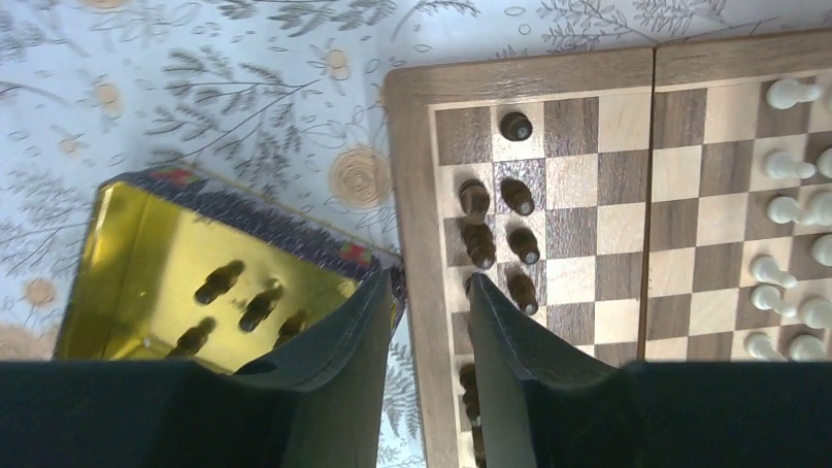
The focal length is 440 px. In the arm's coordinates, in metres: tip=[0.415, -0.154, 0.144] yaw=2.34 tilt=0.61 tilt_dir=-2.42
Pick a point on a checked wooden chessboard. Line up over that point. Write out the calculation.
Checked wooden chessboard: pixel (635, 163)
Spot straight below the gripper: (428, 207)
Gap right in the image ≈ 0.116 m
Gap up in the image ≈ 0.027 m
Image right, in the arm's axes = (cos(yaw), sin(yaw)) = (cos(2.34), sin(2.34)) = (-0.696, 0.718)
Image up, in the arm's axes = (-sin(yaw), cos(yaw)) = (-0.718, -0.696)
Move = gap right · image right + gap up · image up = 0.116 · (-0.696, 0.718) + 0.027 · (-0.718, -0.696) = (-0.100, 0.064) m
Goal = tip + move = (0.415, -0.154) + (-0.100, 0.064) = (0.315, -0.090) m
Distance to move = √((-0.100)² + 0.064²) = 0.119 m
Already lined up (within 0.02 m)? 0.119 ≥ 0.02, so no
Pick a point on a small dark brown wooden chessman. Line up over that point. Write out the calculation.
Small dark brown wooden chessman: pixel (223, 277)
Spot straight below the gripper: (428, 207)
Gap right in the image ≈ -0.131 m
Gap up in the image ≈ -0.050 m
Image right, in the arm's axes = (cos(yaw), sin(yaw)) = (cos(2.34), sin(2.34)) = (-0.696, 0.718)
Image up, in the arm's axes = (-sin(yaw), cos(yaw)) = (-0.718, -0.696)
Move = gap right · image right + gap up · image up = -0.131 · (-0.696, 0.718) + (-0.050) · (-0.718, -0.696) = (0.127, -0.059) m
Goal = tip + move = (0.415, -0.154) + (0.127, -0.059) = (0.542, -0.213) m
Distance to move = √(0.127² + (-0.059)²) = 0.140 m
Already lined up (within 0.02 m)? 0.140 ≥ 0.02, so no
